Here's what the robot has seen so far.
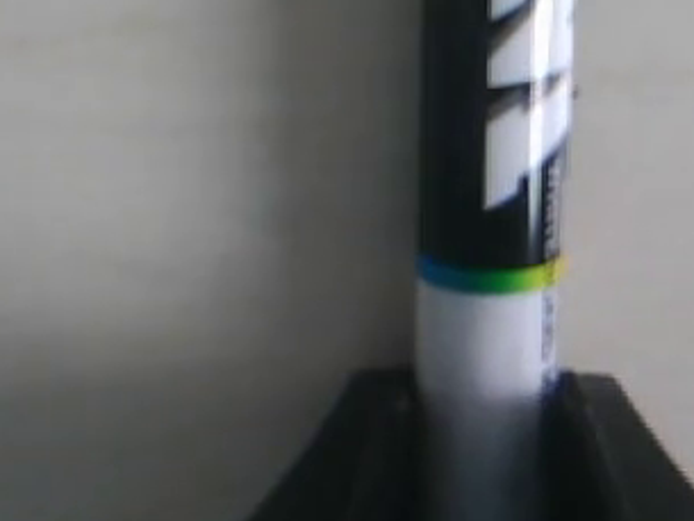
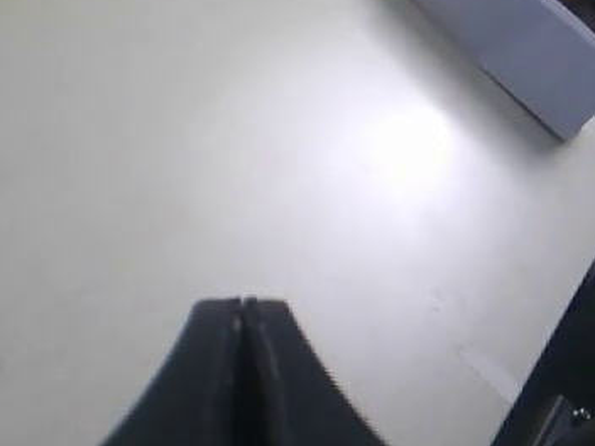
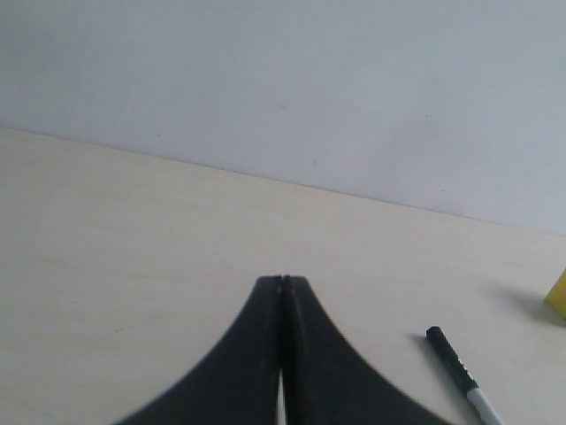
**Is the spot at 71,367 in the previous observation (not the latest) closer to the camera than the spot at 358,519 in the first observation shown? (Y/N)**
N

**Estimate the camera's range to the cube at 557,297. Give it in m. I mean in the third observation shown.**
~0.583 metres

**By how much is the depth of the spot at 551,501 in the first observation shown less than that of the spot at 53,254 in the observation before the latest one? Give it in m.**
0.295 metres

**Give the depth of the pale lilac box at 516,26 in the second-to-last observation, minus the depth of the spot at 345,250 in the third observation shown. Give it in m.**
0.147 metres

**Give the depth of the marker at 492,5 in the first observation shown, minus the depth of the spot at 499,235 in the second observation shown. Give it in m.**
-0.507 metres

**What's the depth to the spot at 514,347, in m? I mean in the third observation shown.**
~0.475 metres

